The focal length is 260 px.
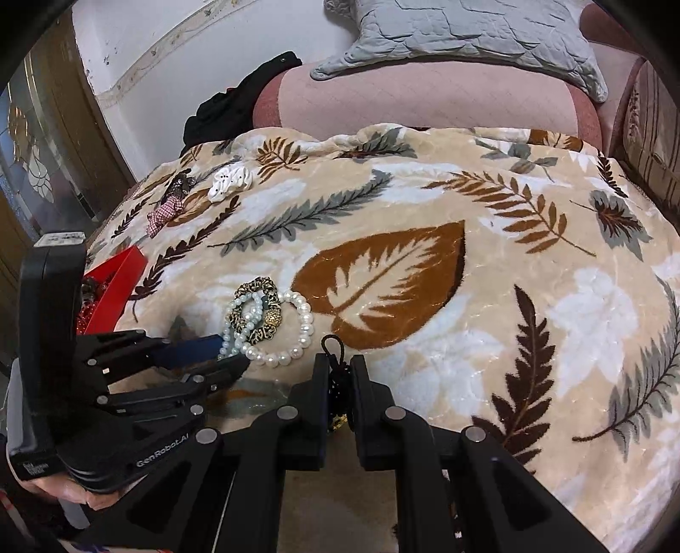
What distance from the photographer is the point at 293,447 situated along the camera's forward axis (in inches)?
2.70

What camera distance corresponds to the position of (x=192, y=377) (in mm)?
136

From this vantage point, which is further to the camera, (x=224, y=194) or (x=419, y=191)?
(x=224, y=194)

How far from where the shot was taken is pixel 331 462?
4.84 inches

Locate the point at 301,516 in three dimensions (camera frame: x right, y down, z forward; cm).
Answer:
(-1.8, 11.9, 10.1)

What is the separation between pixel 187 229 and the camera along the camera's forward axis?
1.161 ft

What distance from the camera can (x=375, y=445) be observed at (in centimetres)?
7.0

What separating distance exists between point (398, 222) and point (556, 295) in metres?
0.162

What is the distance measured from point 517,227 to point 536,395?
0.163 meters

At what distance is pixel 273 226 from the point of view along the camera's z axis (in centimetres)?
28.8

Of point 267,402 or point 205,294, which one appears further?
point 205,294

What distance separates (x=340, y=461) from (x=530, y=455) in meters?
0.108

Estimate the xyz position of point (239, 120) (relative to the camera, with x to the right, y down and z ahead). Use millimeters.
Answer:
(-235, -429, 508)

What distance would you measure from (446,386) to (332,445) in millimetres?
75

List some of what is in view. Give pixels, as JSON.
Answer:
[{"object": "black cord", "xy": [334, 353]}]

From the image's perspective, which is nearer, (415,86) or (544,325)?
(544,325)

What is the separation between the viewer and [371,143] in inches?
15.35

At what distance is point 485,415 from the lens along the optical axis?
118 mm
